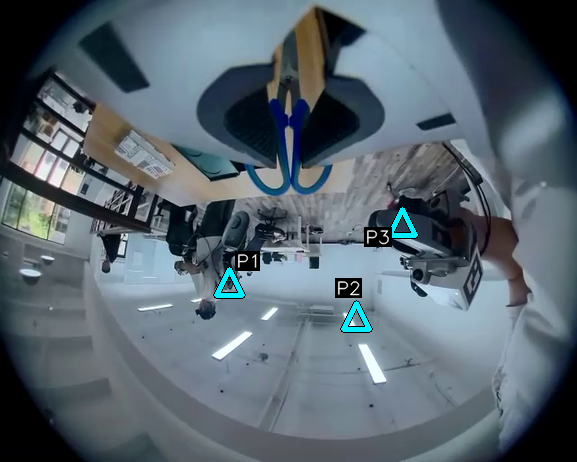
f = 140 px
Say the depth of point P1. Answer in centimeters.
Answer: 134
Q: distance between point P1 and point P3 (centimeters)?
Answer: 153
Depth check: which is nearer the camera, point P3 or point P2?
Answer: point P3
